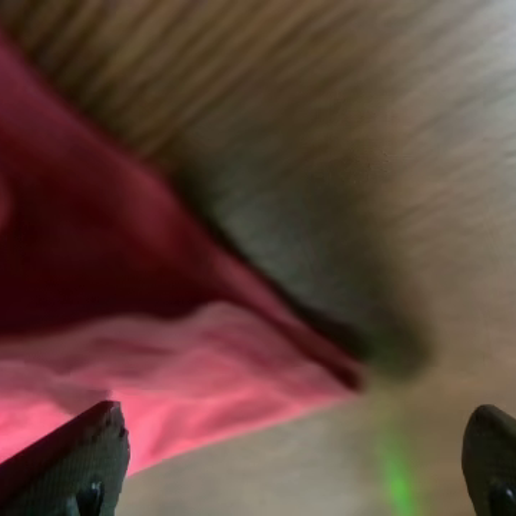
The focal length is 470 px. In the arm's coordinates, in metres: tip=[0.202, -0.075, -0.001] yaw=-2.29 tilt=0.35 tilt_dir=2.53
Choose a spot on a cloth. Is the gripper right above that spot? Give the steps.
Cloth: at (46, 295)
Spot straight below the gripper: (293, 381)
Error right in the image ≈ -0.042 m
Error up in the image ≈ 0.031 m
Image right, in the arm's axes = (cos(yaw), sin(yaw)) = (cos(-2.29), sin(-2.29)) = (-0.659, -0.752)
Image up, in the arm's axes = (-sin(yaw), cos(yaw)) = (0.752, -0.659)
Move = error right × image right + error up × image up = -0.042 × (-0.659, -0.752) + 0.031 × (0.752, -0.659) = (0.051, 0.011) m
Target = tip + move = (0.202, -0.075) + (0.051, 0.011) = (0.253, -0.064) m
Length of the move = √(0.051² + 0.011²) = 0.052 m
Lined up (within 0.02 m)? 0.052 ≥ 0.02, so no
